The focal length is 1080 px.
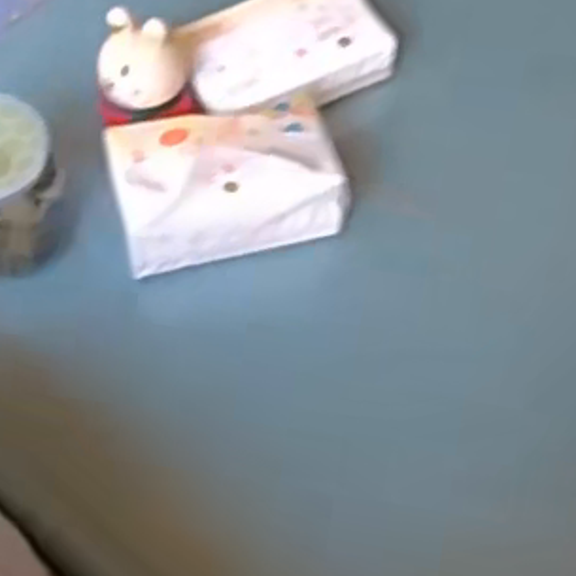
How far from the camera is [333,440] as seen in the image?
940 millimetres

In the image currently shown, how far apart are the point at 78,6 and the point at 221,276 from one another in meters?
0.27

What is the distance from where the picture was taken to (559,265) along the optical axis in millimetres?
899

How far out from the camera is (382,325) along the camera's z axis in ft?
3.07

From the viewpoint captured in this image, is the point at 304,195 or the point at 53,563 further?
the point at 304,195

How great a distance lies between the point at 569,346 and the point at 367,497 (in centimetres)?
21.3

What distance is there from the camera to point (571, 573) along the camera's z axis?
875 millimetres

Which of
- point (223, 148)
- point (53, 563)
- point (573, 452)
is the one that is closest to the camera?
point (53, 563)

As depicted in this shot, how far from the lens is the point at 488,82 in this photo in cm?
91.8

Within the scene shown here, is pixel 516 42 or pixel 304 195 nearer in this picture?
pixel 304 195

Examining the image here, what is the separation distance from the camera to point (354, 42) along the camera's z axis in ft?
2.82

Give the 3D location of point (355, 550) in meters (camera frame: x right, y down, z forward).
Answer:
(0.060, 0.229, 0.931)

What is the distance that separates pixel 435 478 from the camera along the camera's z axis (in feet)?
3.04

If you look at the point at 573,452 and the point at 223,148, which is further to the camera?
the point at 573,452

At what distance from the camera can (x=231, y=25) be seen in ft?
2.77

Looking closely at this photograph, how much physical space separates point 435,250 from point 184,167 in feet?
0.88

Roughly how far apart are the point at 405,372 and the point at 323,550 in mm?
171

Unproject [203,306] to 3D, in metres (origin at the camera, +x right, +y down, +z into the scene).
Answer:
(-0.073, 0.016, 0.926)

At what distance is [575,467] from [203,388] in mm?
316

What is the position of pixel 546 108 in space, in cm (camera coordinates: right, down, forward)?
(20.9, -14.4, 90.3)

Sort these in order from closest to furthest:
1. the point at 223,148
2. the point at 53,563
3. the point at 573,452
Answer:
the point at 53,563, the point at 223,148, the point at 573,452

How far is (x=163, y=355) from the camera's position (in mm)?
921

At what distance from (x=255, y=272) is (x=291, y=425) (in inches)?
5.40
